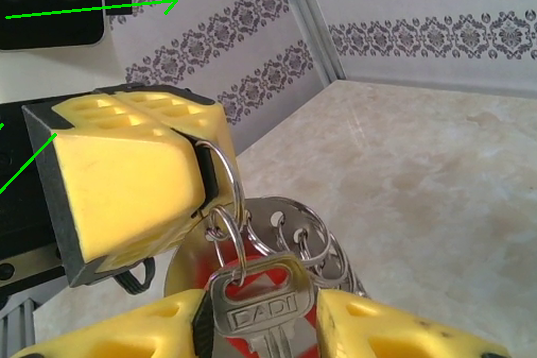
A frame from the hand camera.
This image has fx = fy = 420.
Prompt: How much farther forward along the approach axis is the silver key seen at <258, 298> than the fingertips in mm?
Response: 16

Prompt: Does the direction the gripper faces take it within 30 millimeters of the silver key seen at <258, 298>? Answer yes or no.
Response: yes

